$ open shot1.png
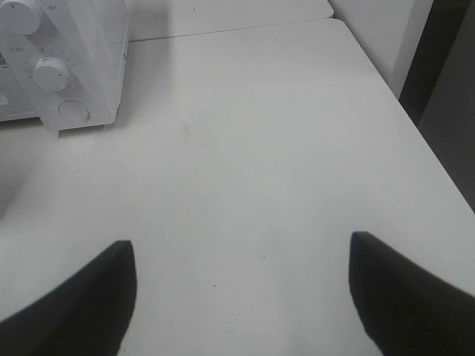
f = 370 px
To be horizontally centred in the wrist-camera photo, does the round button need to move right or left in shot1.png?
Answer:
right
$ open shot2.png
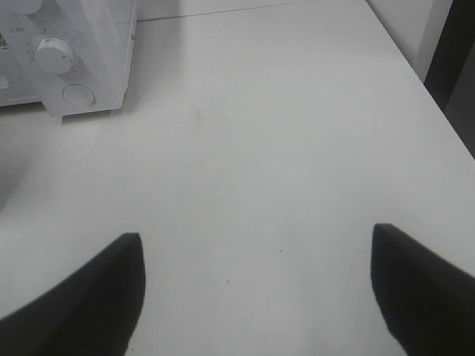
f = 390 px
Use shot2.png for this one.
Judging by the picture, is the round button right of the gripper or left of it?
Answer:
left
